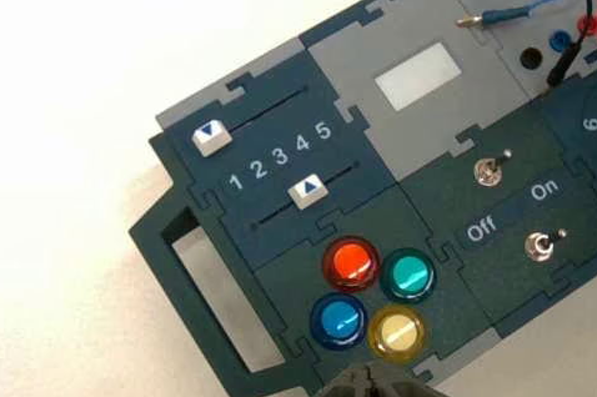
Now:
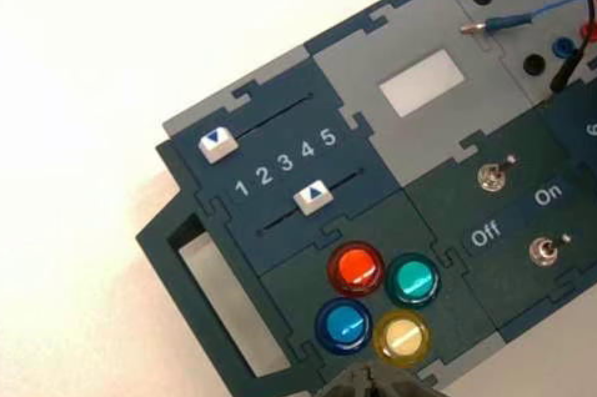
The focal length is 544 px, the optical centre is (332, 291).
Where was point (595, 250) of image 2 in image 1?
[591, 245]
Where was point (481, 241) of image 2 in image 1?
[477, 236]
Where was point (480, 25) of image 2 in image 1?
[477, 18]
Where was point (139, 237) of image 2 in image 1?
[132, 231]
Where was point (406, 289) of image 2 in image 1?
[401, 284]
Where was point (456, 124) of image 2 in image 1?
[452, 117]
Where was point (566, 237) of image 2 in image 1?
[562, 232]
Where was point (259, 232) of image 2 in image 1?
[253, 227]
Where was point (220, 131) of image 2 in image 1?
[214, 124]
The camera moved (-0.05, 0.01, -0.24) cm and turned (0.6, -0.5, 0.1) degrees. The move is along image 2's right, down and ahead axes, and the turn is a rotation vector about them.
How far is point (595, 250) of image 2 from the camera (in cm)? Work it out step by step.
Match in image 1: (591, 245)
Lens distortion: small
With the camera's turn undone = (591, 245) rotated by (-0.6, 0.5, -0.1) degrees = (597, 250)
Shift in x = 597 − 595 = 2 px, too small to triangulate
Estimated depth ≈ 32.0 cm
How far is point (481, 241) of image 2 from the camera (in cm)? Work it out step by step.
Match in image 1: (477, 236)
Lens distortion: small
With the camera's turn undone = (477, 236) rotated by (-0.6, 0.5, -0.1) degrees = (482, 241)
Shift in x = 482 − 481 = 1 px, too small to triangulate
Estimated depth ≈ 31.7 cm
